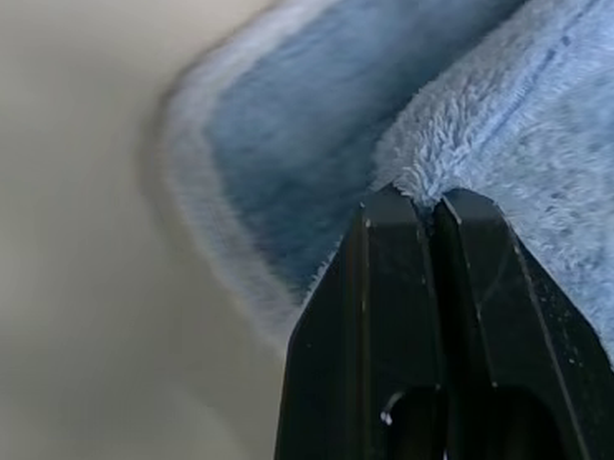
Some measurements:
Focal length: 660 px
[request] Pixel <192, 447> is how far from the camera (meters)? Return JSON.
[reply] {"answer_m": 0.120}
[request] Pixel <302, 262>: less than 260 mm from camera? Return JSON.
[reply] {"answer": true}
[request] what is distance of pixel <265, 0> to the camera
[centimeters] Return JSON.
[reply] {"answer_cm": 14.5}
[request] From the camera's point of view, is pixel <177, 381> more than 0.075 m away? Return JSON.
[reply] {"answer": true}
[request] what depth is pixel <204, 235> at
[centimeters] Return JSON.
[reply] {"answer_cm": 12.9}
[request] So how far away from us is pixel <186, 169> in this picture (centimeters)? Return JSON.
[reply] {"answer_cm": 13.2}
